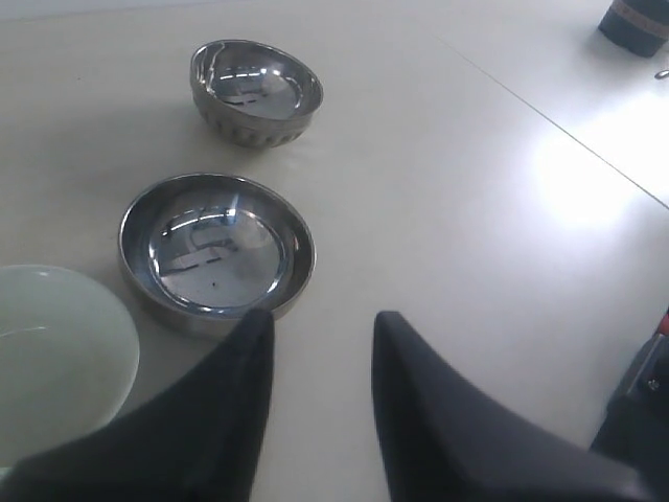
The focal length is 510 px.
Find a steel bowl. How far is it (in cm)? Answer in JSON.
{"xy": [256, 94], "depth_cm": 56.8}
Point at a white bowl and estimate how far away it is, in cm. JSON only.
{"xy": [68, 335], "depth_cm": 35.4}
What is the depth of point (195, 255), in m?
0.39
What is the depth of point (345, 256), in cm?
48.9
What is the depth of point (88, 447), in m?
0.06
